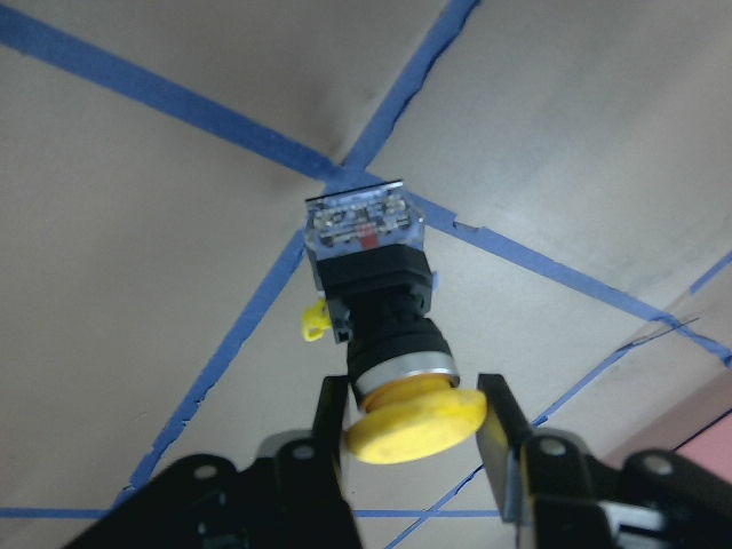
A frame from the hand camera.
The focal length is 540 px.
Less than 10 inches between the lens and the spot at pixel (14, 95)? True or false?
true
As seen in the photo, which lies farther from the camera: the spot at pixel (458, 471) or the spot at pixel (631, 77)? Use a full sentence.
Measured from the camera, the farther of the spot at pixel (458, 471) and the spot at pixel (631, 77) is the spot at pixel (458, 471).
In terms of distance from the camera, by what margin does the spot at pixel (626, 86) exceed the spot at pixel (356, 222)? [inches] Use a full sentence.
The offset in depth of the spot at pixel (626, 86) relative to the spot at pixel (356, 222) is 2.0 inches.
